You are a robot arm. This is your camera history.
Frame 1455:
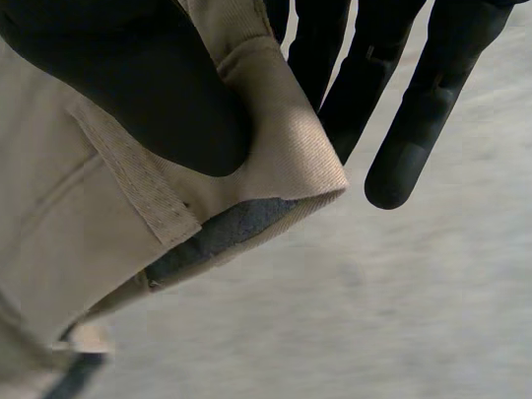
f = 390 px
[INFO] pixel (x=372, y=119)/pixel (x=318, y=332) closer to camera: pixel (x=318, y=332)
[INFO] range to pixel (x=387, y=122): 24.9 inches
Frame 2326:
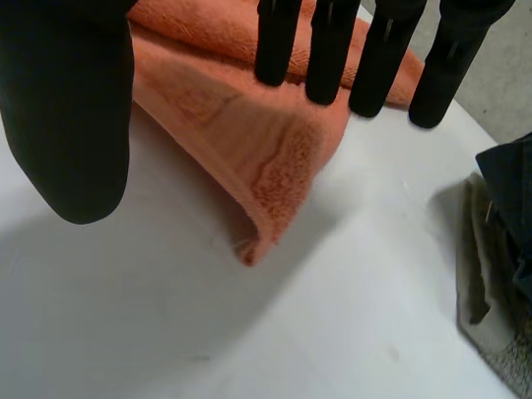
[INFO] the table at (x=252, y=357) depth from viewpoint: 5.3 inches
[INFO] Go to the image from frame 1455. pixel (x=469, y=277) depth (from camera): 23.2 inches
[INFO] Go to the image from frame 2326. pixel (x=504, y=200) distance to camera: 8.4 inches
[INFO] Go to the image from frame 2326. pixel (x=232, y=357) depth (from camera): 5.2 inches
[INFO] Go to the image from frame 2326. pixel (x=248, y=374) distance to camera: 5.2 inches
